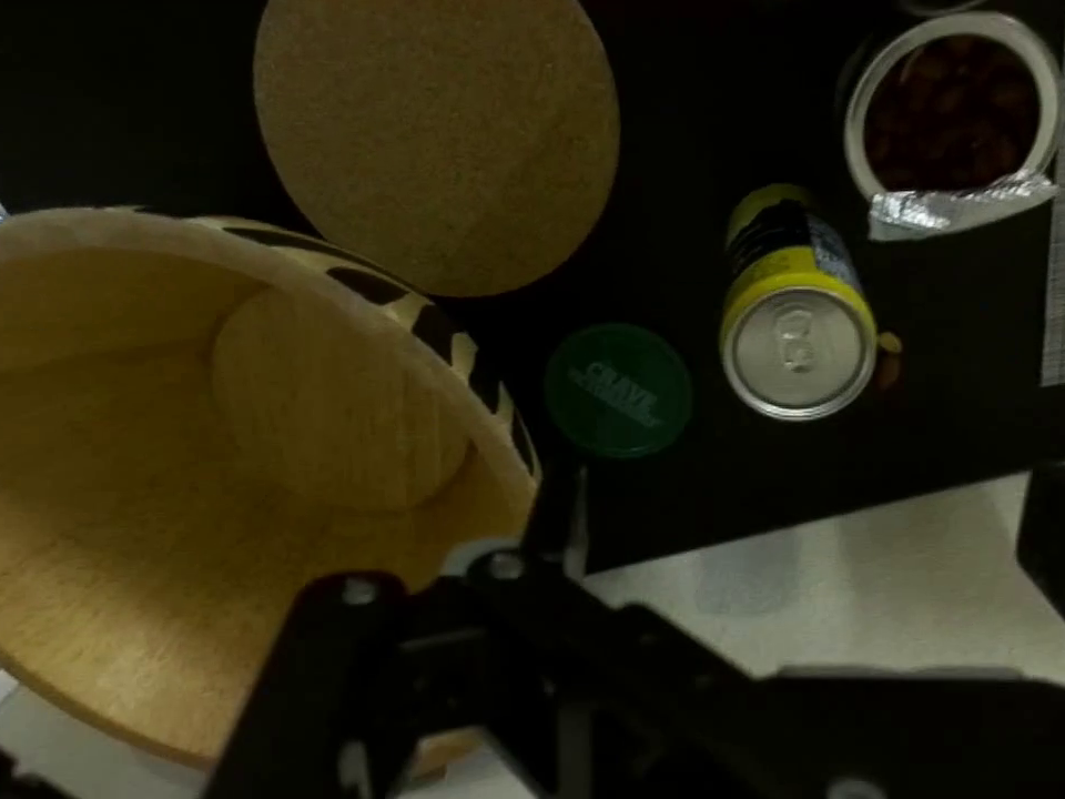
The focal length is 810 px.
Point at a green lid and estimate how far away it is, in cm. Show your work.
Position in the image: (615, 381)
Opposite edges: (545, 391), (690, 391)
Span in the image = 690 − 545 = 145 px
Real span ≈ 8.5 cm
Depth = focal length × real span ÷ span in the image = 810 × 8.5 ÷ 145 = 47.5 cm
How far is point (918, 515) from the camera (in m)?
0.475
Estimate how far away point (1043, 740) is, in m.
0.086
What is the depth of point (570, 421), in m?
0.484
